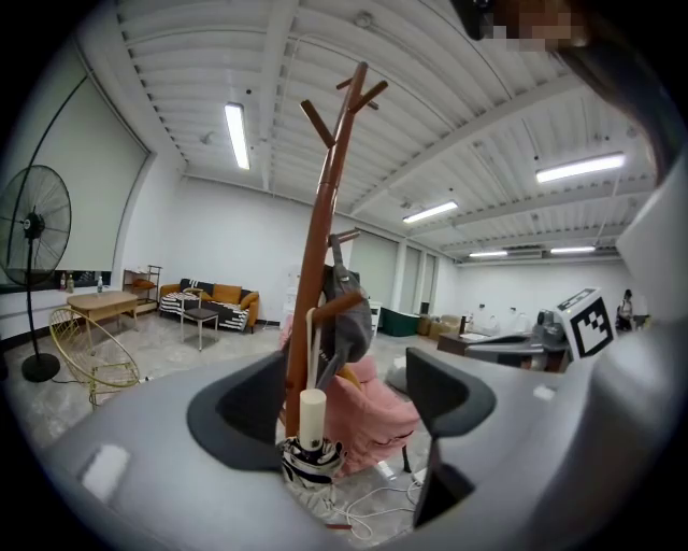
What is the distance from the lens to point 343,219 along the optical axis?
3.638 meters

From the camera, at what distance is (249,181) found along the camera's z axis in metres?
2.684

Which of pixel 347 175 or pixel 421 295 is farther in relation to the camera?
pixel 421 295

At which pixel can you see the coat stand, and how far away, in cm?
(324,238), 22.8 cm

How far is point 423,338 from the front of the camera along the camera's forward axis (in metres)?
3.644

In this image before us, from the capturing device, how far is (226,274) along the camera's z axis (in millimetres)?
2596

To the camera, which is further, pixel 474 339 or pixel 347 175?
pixel 347 175

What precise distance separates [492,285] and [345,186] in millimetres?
4982

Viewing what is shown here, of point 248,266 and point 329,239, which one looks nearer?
point 329,239

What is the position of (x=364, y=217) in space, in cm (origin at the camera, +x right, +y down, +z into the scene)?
(42.9, -131.2, 370.9)

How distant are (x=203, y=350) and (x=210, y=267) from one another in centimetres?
167.8

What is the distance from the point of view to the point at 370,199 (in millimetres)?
2774

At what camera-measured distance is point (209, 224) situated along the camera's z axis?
2.454 m

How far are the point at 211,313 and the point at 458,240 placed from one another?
5637 mm

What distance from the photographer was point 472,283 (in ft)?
14.812

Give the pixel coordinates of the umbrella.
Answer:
[313,457]

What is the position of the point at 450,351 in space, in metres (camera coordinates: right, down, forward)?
(0.913, 0.686, 1.201)

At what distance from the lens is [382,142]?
1663 millimetres

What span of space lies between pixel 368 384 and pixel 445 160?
259.6 centimetres
